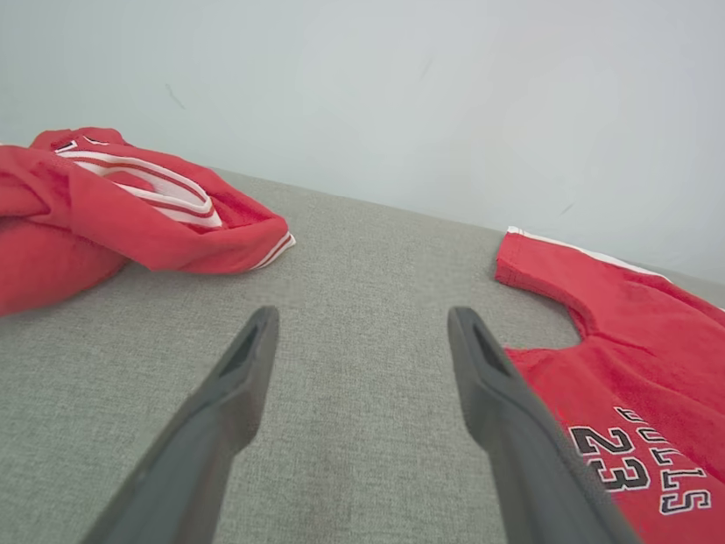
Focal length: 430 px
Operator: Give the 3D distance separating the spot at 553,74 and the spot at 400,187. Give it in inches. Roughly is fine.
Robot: 9 inches
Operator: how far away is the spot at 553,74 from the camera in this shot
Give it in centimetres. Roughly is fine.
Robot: 52 centimetres
